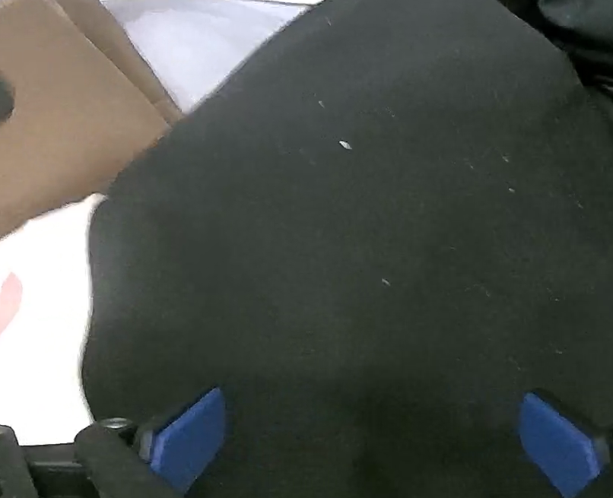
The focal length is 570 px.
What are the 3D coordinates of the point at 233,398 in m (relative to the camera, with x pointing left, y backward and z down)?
(0.030, -0.222, 0.059)

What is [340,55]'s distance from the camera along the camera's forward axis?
30.0 centimetres

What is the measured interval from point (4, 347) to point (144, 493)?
0.42m

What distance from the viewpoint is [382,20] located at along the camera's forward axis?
30.8cm

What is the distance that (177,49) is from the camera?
0.40 metres

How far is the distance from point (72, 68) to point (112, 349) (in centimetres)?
22.9

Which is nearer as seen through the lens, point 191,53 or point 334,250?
point 334,250

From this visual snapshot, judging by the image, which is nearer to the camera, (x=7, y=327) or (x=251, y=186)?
(x=251, y=186)

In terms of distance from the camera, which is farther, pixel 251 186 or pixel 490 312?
pixel 251 186

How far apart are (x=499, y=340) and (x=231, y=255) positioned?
4.65 inches

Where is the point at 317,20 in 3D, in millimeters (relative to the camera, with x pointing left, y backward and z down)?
(-4, -331, -140)

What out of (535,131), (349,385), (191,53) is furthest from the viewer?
(191,53)

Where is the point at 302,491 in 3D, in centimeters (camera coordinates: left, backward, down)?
(0.4, -20.8, 9.4)

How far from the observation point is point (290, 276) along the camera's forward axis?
0.24 m

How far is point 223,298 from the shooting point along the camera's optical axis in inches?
9.42

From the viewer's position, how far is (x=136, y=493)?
2.68 inches

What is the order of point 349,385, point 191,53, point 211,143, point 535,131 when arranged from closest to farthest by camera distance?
point 349,385 < point 535,131 < point 211,143 < point 191,53

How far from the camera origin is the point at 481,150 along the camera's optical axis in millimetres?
245

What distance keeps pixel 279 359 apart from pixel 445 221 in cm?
8.9

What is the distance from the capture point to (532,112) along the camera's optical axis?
24.8cm

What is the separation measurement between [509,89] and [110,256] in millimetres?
210

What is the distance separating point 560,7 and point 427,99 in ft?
0.48

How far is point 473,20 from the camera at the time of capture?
29.0 cm
